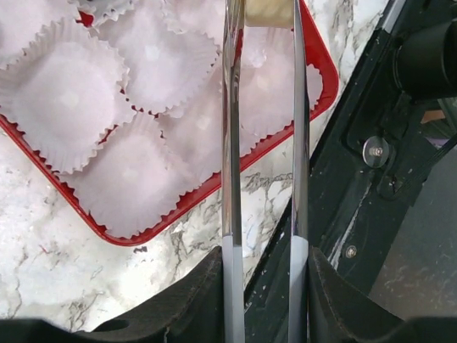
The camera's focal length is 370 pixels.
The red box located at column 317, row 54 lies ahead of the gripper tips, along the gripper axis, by 0.164 m.
